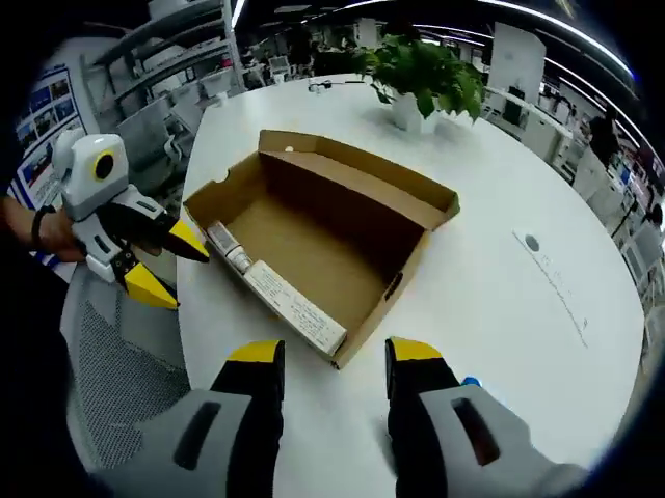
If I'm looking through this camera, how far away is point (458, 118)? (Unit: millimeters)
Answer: 659 mm
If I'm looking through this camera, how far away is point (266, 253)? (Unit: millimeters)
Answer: 305 mm
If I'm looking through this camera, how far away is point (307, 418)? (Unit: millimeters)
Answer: 176 mm
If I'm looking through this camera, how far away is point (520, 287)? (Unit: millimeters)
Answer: 245 mm
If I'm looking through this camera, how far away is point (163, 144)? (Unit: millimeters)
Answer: 1197 mm
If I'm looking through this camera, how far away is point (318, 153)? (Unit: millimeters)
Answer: 435 mm
